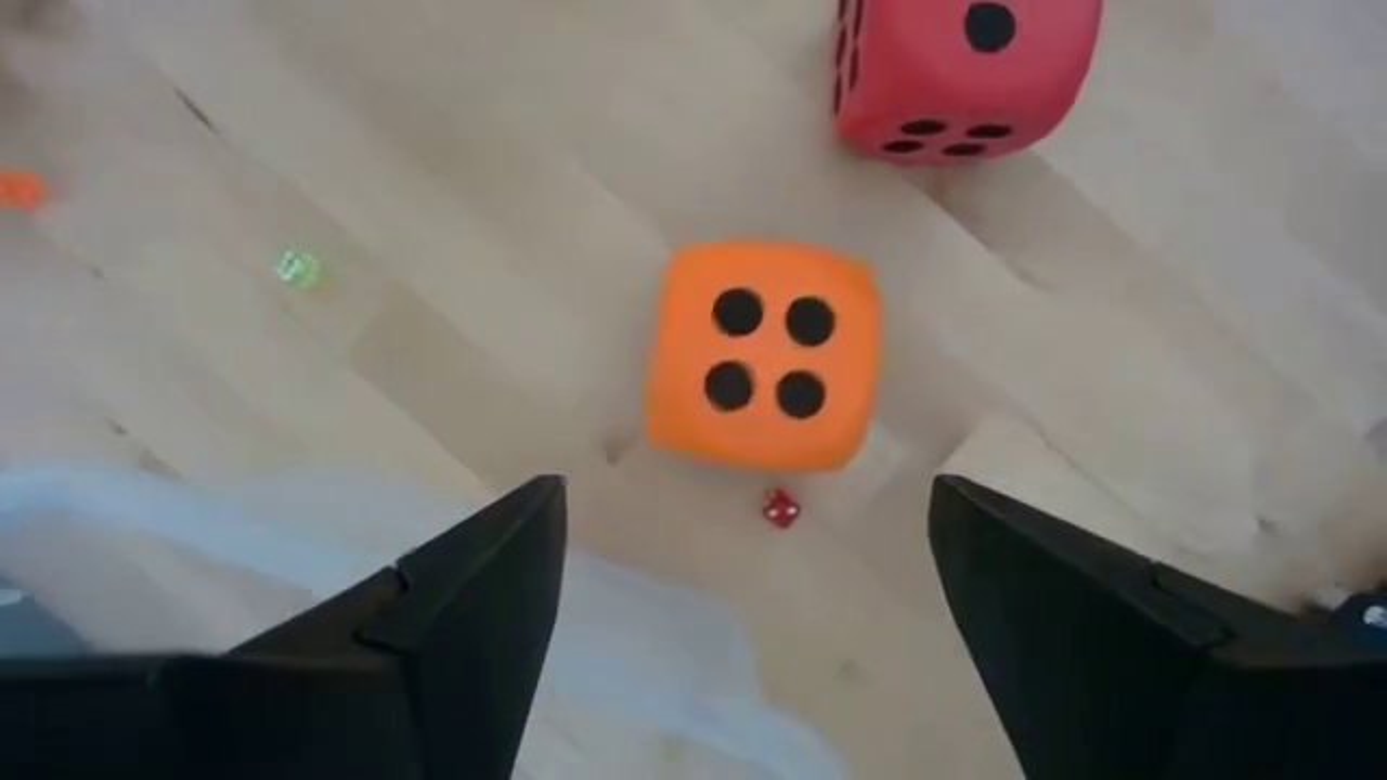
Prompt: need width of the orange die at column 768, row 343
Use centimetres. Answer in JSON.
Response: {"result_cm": 7.8}

